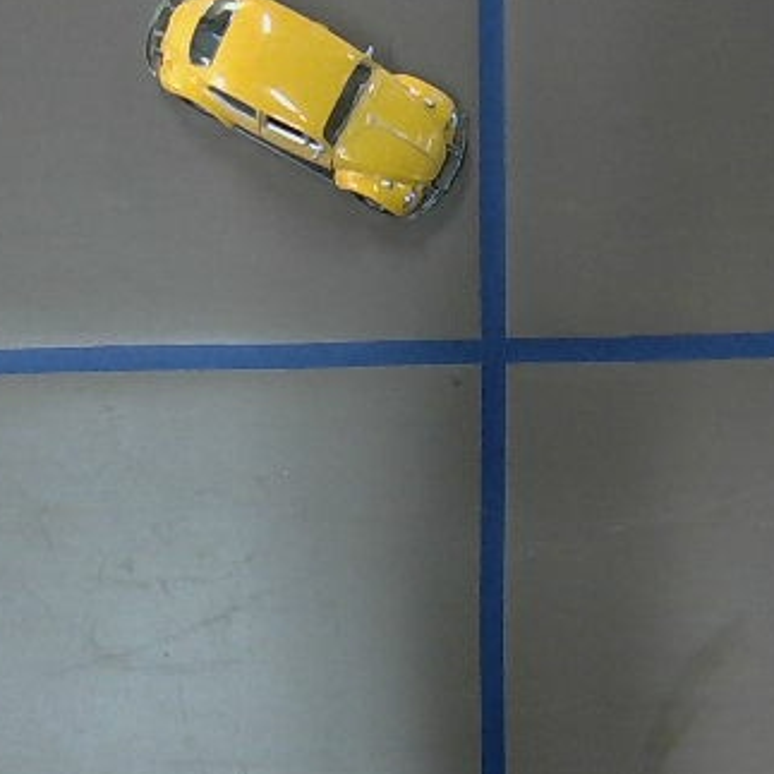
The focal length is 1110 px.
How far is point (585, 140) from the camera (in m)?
0.441
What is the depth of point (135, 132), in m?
0.441
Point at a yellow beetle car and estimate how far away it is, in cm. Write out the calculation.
Pixel: (228, 49)
Endpoints: (156, 10), (456, 176)
Span in pixels = √((456 − 156)² + (176 − 10)²) = 343 px
Physical span ≈ 13.4 cm
Depth = focal length × physical span / span in pixels = 1110 × 13.4 / 343 = 43.4 cm
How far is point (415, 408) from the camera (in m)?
0.456
